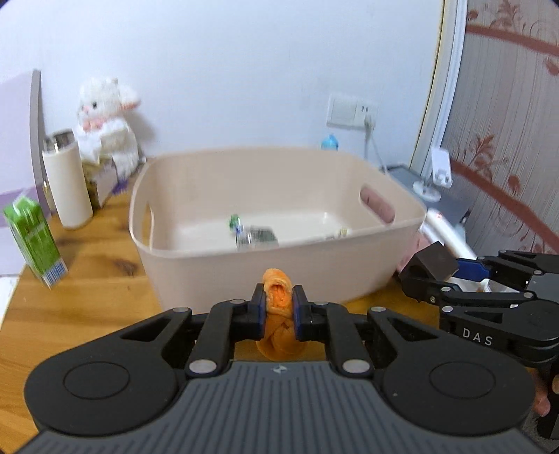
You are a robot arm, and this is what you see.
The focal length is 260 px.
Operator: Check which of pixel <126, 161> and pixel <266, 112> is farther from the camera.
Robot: pixel <266, 112>
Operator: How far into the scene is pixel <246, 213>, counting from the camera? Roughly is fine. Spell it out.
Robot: forty centimetres
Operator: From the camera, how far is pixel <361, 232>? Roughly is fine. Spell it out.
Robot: twenty-one centimetres
